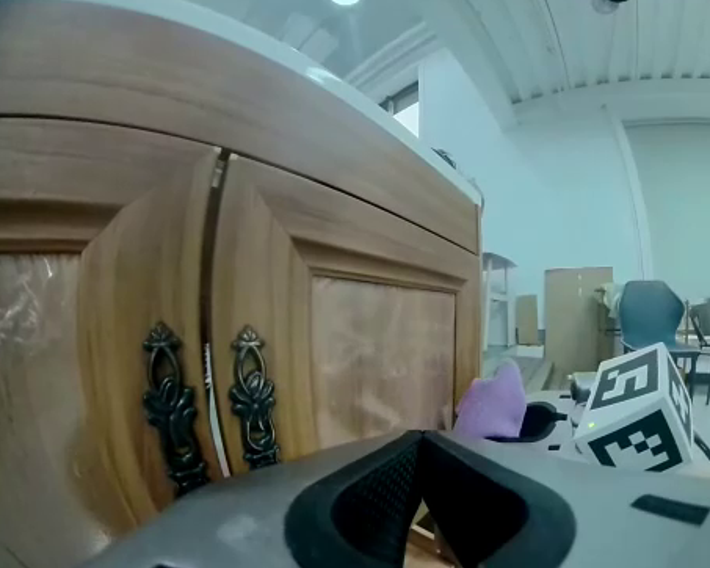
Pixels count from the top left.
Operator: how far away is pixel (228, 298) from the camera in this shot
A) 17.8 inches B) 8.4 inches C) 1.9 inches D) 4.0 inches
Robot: D)
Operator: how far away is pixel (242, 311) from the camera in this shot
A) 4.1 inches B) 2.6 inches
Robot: A)
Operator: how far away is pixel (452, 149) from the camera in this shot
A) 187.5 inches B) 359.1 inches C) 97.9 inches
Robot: C)
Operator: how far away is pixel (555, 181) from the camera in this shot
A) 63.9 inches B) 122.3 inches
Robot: A)
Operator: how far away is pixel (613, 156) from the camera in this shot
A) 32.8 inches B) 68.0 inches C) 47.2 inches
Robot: C)
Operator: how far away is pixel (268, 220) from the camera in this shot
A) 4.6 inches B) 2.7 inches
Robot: A)
